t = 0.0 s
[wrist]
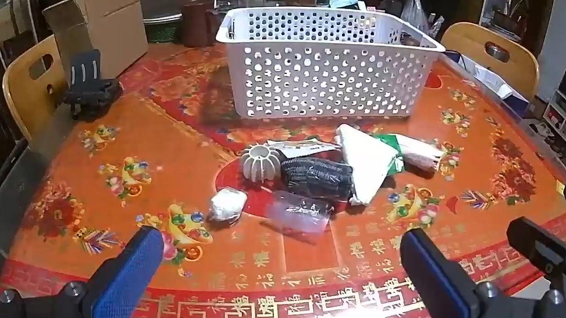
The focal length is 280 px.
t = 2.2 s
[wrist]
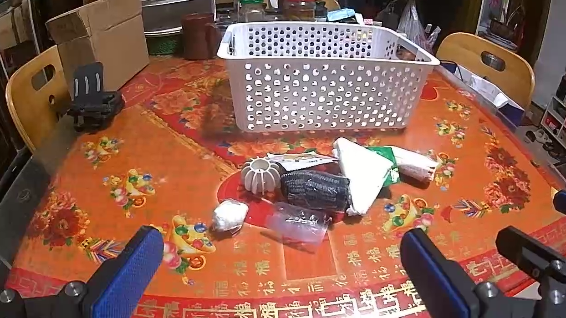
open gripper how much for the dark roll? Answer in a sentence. To fit around the dark roll, the fingers should spread 38 millimeters.
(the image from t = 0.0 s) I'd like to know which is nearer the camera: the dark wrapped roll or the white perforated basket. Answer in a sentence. Depth-wise, of the dark wrapped roll and the white perforated basket, the nearer is the dark wrapped roll.
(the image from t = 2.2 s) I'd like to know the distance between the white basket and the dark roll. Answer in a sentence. In the real scene, the white basket and the dark roll are separated by 140 millimeters, point to point.
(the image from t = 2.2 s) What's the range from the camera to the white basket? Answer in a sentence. The camera sees the white basket at a depth of 338 millimeters.
